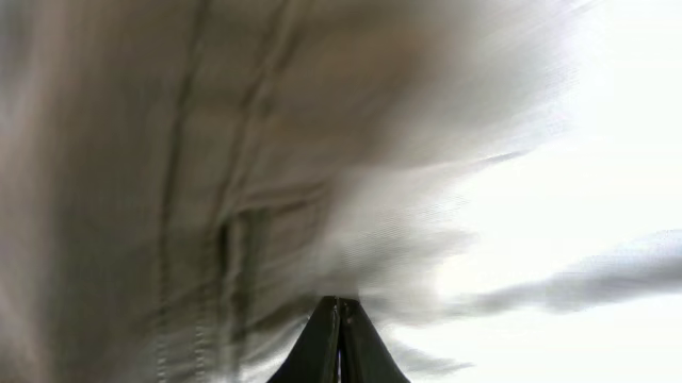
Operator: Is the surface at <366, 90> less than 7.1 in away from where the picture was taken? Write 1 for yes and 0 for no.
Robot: 1
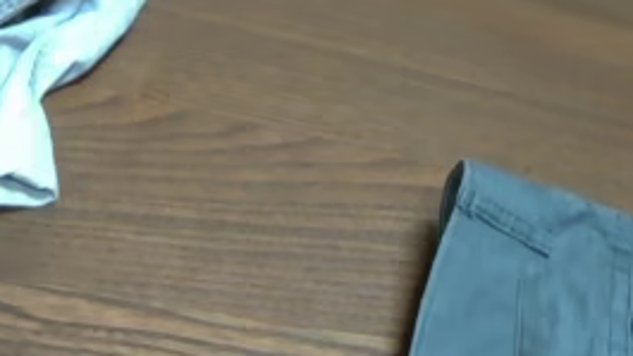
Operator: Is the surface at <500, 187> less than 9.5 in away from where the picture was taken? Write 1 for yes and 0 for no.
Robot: 0
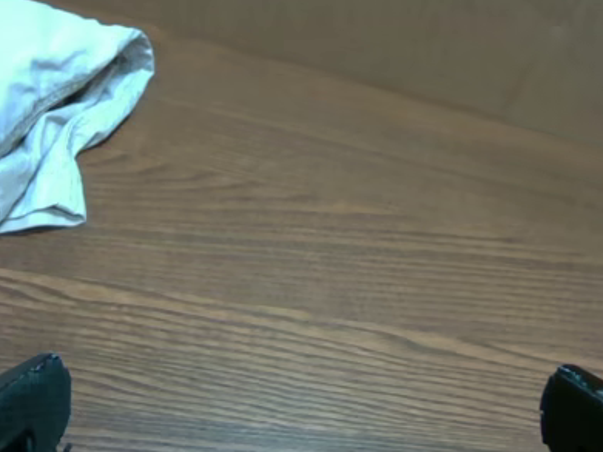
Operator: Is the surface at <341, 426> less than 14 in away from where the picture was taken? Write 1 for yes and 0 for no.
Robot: 1
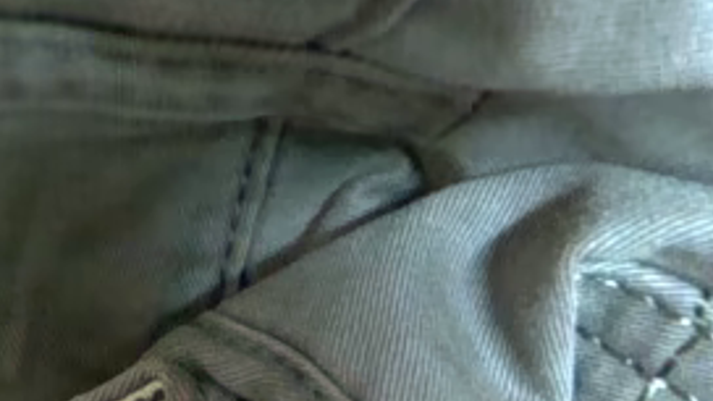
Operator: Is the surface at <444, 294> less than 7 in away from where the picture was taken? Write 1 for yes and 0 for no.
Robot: 1
